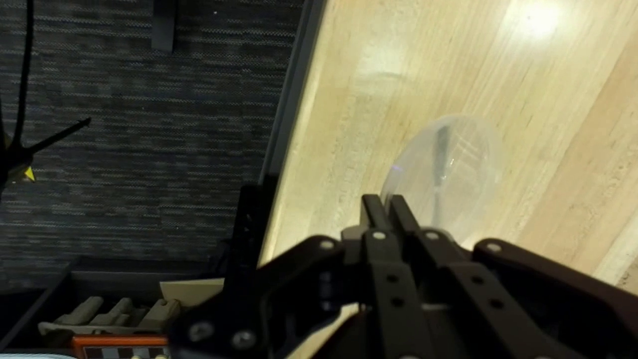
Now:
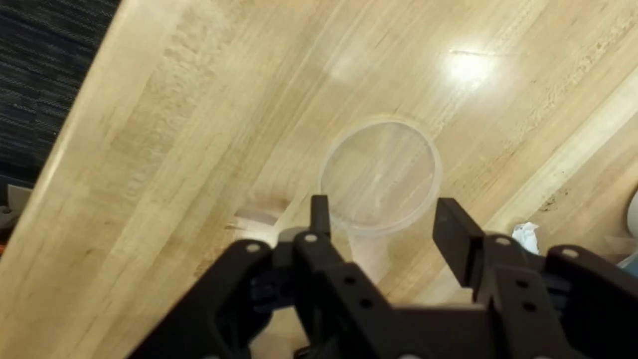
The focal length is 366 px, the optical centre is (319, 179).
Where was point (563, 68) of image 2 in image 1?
[595, 185]
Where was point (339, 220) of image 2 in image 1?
hidden
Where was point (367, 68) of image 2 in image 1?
hidden
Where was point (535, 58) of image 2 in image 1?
[566, 188]
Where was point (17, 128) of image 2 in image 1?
[150, 232]
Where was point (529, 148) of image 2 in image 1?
[588, 245]
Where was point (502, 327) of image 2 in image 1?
on the gripper
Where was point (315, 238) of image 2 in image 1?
on the gripper
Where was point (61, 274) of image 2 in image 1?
out of view
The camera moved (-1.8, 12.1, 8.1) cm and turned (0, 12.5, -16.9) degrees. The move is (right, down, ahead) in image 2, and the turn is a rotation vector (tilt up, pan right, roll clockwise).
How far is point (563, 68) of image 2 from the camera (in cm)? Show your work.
Same point in image 1: (595, 185)
Lens distortion: small
With the camera's turn undone = (595, 185) rotated by (0, -12.5, 16.9) degrees = (475, 244)
Disparity in y = 244 - 68 = 176 px
Pixels from centre = 244 - 179 = 65 px
Depth = (focal length · move down - pixels from centre · move ahead) / disparity = (366 · 12.1 - 65 · 8.1) / 176 = (4428.6 - 526.5) / 176 = 3902.1 / 176 = 22.2 cm
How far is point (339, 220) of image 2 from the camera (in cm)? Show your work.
Same point in image 1: hidden, so can't triangulate
Estimated depth ≈ 24.7 cm
